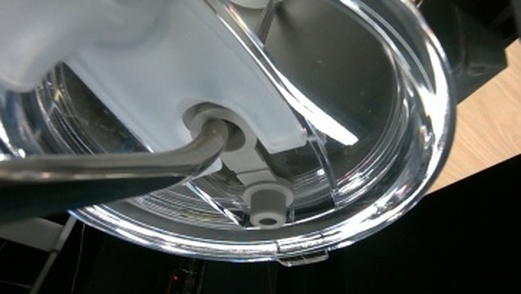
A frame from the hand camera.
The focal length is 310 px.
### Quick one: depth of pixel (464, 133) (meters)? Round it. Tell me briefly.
Maybe 0.5 m.

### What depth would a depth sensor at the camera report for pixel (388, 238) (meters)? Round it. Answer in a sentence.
Pixel (388, 238) sits about 1.4 m away.

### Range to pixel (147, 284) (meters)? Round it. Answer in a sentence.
It's roughly 1.7 m from the lens.

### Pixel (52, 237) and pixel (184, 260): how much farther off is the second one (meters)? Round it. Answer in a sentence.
That's about 0.3 m.

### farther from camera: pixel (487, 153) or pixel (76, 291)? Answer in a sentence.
That's pixel (76, 291).

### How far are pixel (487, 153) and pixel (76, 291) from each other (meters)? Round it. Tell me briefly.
Around 1.7 m, point to point.

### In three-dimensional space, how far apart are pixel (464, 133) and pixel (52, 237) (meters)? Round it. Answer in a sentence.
I'd say 1.8 m.

